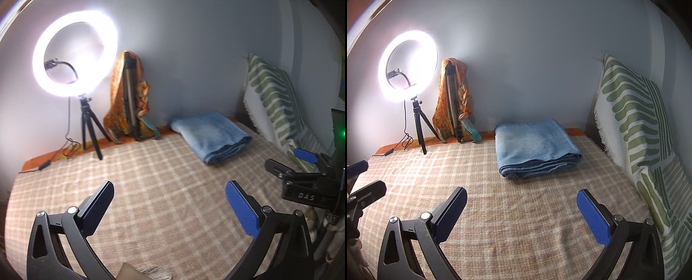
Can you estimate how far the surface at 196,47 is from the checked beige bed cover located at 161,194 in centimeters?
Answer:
approx. 50.0 cm
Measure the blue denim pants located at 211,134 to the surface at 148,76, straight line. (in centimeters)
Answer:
approx. 29.1 cm
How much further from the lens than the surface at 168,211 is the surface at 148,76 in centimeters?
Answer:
approx. 13.2 cm
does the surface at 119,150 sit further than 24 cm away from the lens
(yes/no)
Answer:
yes
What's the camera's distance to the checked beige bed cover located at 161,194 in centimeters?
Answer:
approx. 30.5 cm
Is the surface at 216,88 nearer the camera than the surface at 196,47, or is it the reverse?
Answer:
the surface at 196,47
